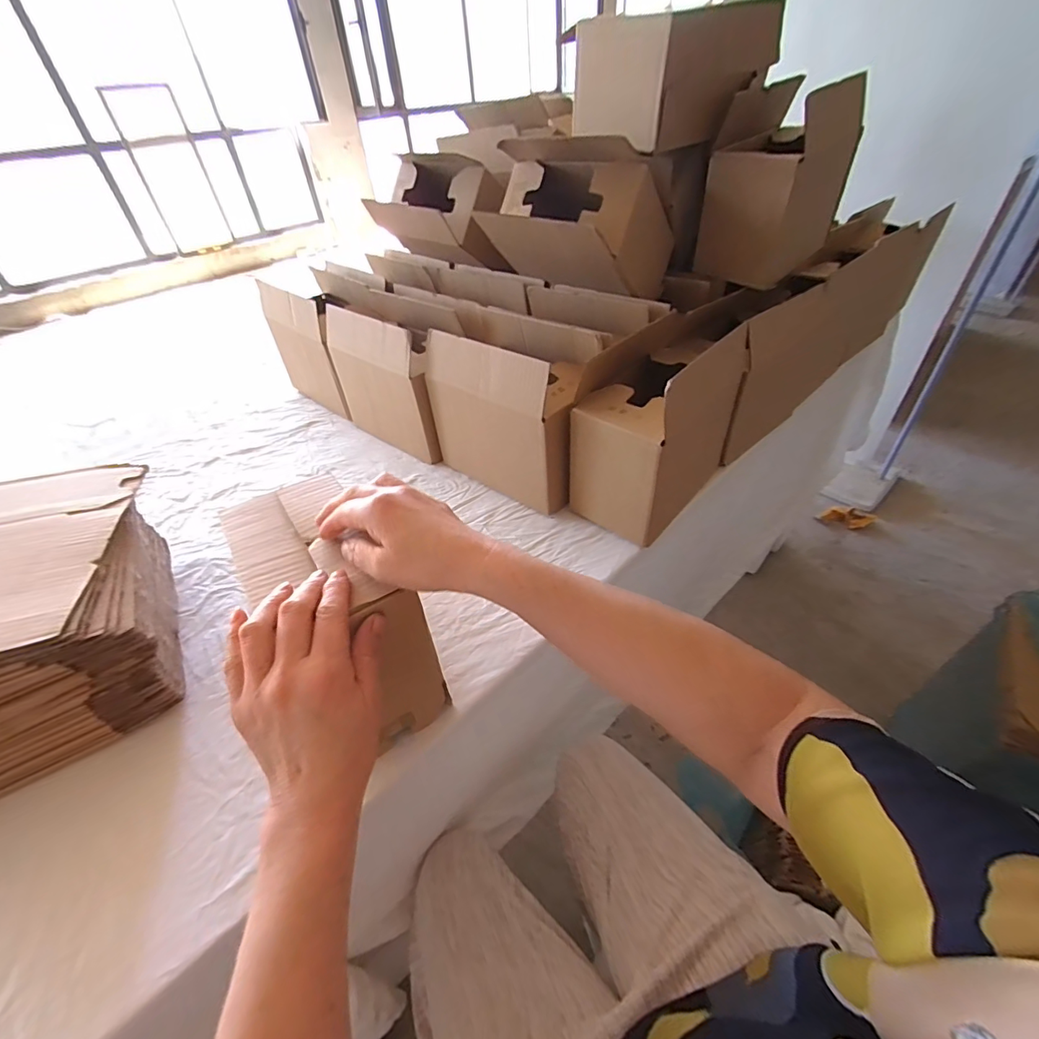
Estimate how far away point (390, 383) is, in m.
0.747
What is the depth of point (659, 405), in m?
0.584
